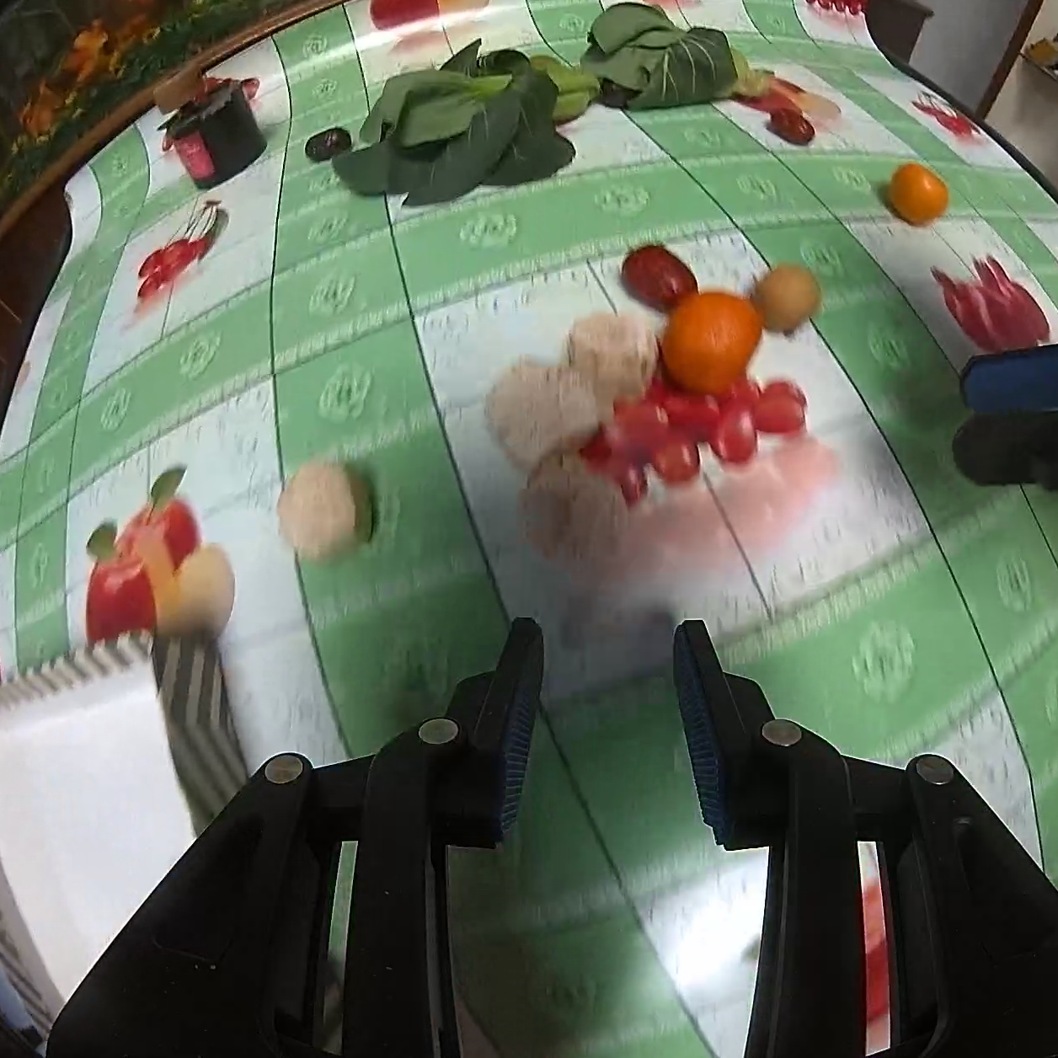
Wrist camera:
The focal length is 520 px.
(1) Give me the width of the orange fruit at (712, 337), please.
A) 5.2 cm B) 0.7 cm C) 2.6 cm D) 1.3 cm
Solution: C) 2.6 cm
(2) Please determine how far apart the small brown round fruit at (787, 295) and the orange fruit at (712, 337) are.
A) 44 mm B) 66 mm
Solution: A) 44 mm
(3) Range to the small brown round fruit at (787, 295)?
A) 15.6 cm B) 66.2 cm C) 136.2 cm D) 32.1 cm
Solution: A) 15.6 cm
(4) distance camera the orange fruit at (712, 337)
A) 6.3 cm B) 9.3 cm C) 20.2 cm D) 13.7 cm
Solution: D) 13.7 cm
